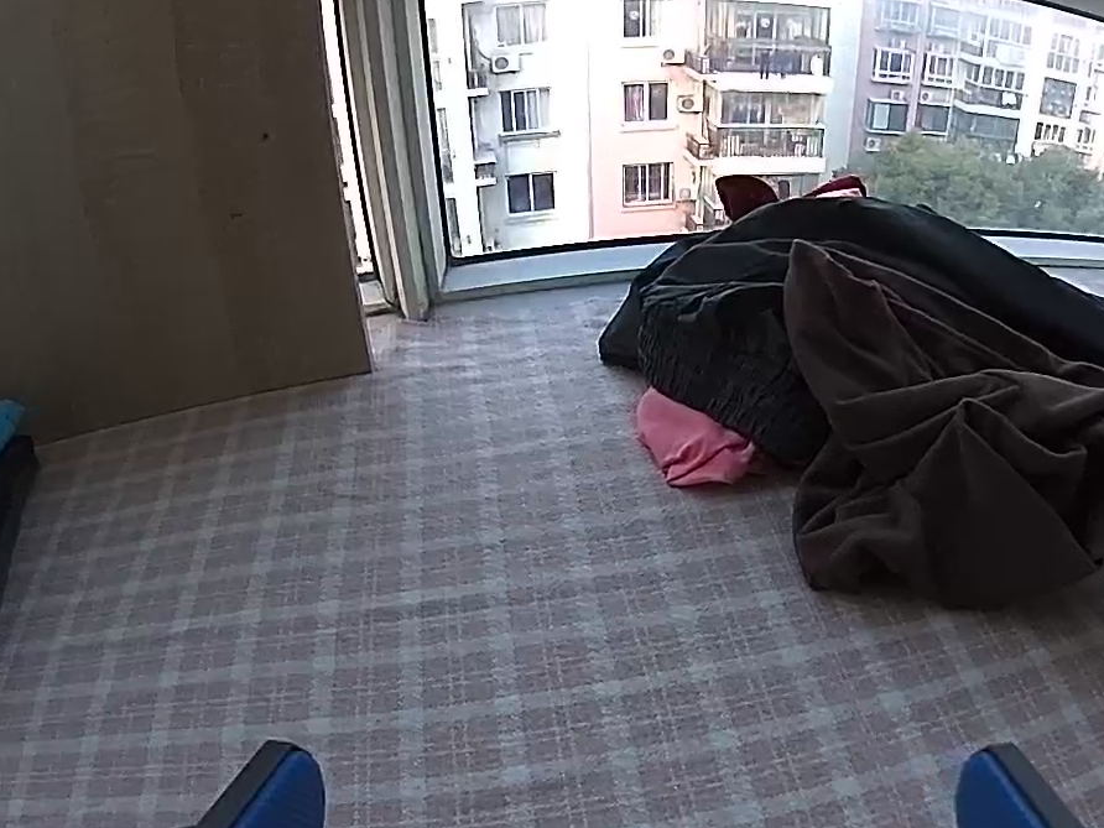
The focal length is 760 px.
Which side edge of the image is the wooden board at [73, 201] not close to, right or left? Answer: right
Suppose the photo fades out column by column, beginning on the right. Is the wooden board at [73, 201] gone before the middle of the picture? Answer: no
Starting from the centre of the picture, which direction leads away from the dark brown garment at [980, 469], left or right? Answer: left
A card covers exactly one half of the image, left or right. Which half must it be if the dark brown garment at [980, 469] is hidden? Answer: right
